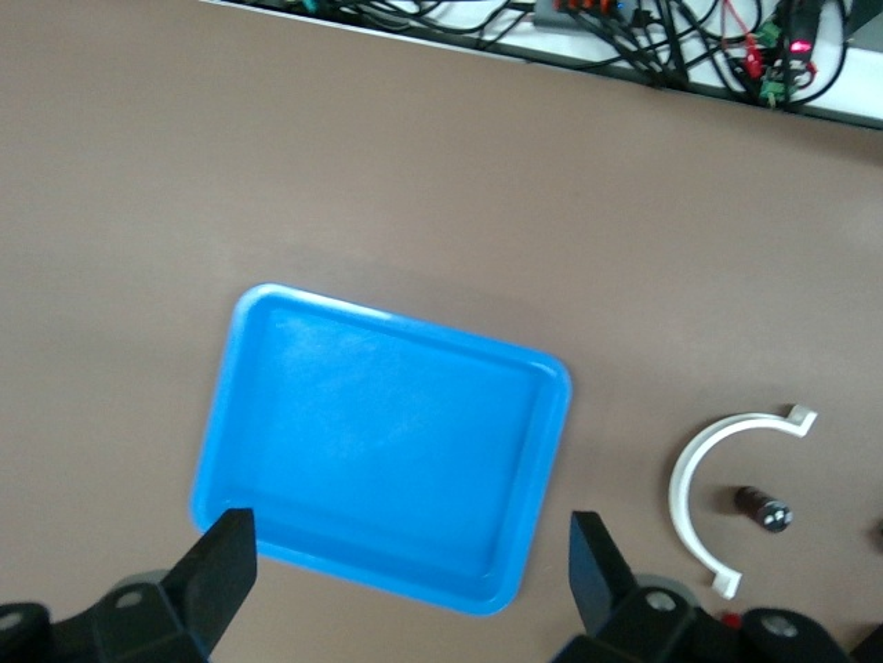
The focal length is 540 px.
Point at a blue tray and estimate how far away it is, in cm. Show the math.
Location: (384, 441)
Opposite edges: (214, 406), (543, 492)
Size in the image = sqrt((543 - 214)^2 + (492 - 406)^2) = 340 px
True size: about 33.0 cm
Depth = focal length * true size / size in the image = 540 * 33.0 / 340 = 52.4 cm
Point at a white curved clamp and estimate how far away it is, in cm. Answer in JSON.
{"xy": [795, 424], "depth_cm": 50.6}
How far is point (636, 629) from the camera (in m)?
0.095
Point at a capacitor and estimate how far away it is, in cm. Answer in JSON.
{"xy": [762, 507], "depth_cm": 48.6}
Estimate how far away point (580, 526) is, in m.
0.138
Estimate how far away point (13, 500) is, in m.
0.563
